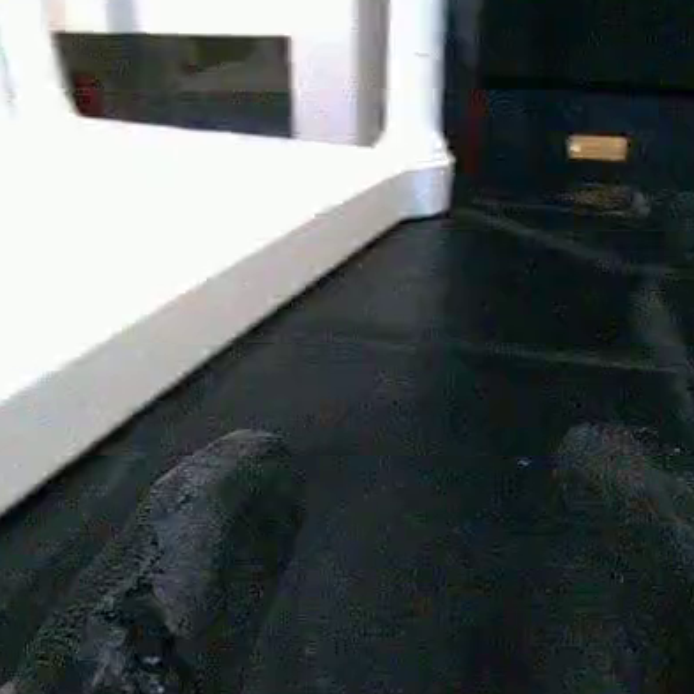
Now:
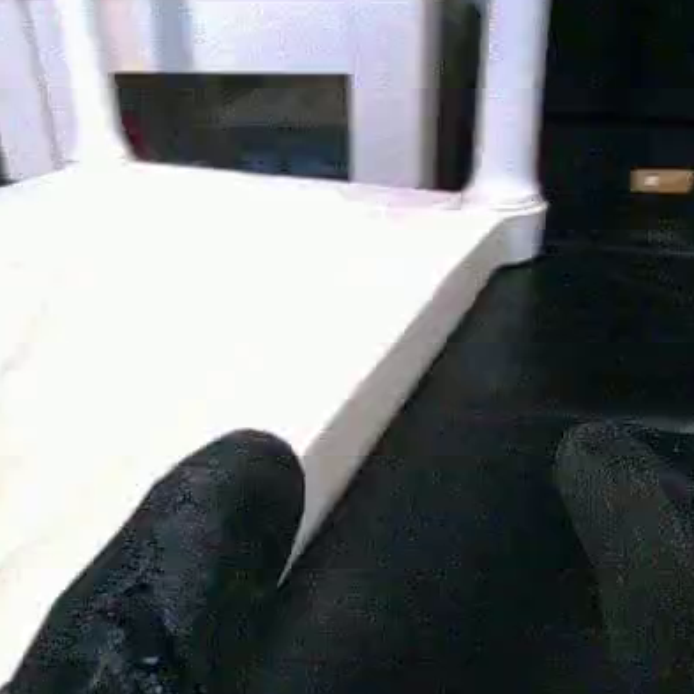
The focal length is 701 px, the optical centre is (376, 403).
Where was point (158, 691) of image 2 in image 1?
on the gripper
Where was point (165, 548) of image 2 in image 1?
on the gripper
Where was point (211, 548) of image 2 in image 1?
on the gripper
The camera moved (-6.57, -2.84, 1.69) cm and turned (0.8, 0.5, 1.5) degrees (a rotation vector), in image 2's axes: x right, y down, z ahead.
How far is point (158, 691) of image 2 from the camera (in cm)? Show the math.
Same point in image 1: it moves with the camera, so can't triangulate
Depth by eye ~ 6.3 cm
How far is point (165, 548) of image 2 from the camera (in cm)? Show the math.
Same point in image 1: it moves with the camera, so can't triangulate
Depth by eye ~ 7.4 cm
